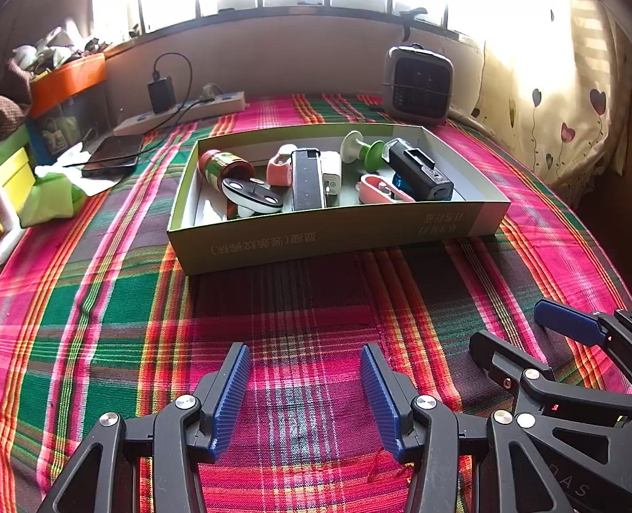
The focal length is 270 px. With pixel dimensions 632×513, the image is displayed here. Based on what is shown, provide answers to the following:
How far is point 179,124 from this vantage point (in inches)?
15.39

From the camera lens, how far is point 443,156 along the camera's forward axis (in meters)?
0.245

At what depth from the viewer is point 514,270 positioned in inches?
6.63

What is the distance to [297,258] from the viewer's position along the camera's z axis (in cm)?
16.3

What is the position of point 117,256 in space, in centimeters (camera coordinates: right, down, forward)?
(-15.0, -0.4, 16.6)

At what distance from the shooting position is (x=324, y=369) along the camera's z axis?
0.118 meters

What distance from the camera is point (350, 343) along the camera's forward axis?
0.128 m

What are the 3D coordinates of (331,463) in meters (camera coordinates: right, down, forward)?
(0.007, 0.084, 0.087)

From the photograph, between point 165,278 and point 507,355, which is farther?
point 165,278

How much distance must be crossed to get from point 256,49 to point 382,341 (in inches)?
23.86

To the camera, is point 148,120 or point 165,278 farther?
point 148,120

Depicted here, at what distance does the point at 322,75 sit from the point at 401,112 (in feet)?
0.767

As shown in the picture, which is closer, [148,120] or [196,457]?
[196,457]

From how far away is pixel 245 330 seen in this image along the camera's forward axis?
131 millimetres

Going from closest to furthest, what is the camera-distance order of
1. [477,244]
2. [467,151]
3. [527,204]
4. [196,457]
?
[196,457] < [477,244] < [527,204] < [467,151]

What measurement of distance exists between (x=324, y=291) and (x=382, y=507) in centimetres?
11.5

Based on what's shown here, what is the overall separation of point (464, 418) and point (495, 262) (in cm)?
14.8

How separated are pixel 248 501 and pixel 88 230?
258 millimetres

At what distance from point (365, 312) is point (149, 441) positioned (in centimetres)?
11.7

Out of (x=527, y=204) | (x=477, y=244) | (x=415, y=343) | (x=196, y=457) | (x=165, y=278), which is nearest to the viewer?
(x=196, y=457)

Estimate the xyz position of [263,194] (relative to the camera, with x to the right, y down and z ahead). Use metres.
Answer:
(-0.036, -0.044, 0.186)

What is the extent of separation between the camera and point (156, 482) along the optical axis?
37 millimetres

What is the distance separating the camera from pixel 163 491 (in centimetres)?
3.5
